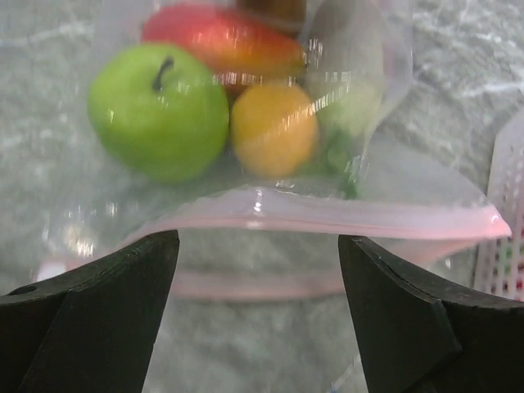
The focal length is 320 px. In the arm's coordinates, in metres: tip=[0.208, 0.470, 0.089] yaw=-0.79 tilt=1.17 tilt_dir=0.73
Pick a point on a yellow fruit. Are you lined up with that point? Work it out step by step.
Yellow fruit: pixel (273, 118)
Spot straight below the gripper: (249, 252)
Offset right in the image ≈ 0.012 m
Offset up in the image ≈ 0.082 m
Image right, in the arm's axes = (cos(yaw), sin(yaw)) = (cos(-0.79), sin(-0.79)) = (0.704, -0.710)
Image up, in the arm's axes = (-sin(yaw), cos(yaw)) = (0.710, 0.704)
Move = offset right * image right + offset up * image up = 0.012 * (0.704, -0.710) + 0.082 * (0.710, 0.704) = (0.067, 0.049) m
Target = tip + move = (0.208, 0.470) + (0.067, 0.049) = (0.275, 0.519) m
Length of the move = sqrt(0.067^2 + 0.049^2) = 0.083 m
Lined up (within 0.02 m)? 0.083 >= 0.02, so no
